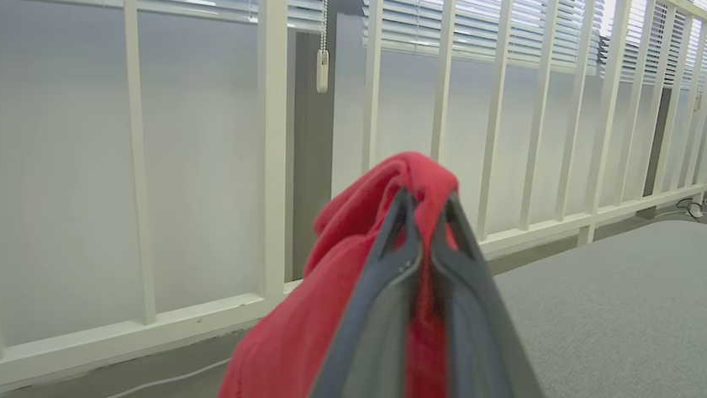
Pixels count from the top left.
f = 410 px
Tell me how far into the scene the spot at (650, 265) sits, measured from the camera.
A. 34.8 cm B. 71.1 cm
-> B. 71.1 cm
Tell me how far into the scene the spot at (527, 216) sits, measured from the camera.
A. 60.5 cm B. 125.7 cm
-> B. 125.7 cm
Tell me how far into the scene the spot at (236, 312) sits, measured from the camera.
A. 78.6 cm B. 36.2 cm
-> A. 78.6 cm
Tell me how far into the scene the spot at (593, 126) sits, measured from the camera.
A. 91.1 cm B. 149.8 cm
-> B. 149.8 cm
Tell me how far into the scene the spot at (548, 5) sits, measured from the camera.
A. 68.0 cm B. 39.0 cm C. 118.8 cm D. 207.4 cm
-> C. 118.8 cm
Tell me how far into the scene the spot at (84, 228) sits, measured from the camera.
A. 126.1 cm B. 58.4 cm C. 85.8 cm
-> C. 85.8 cm
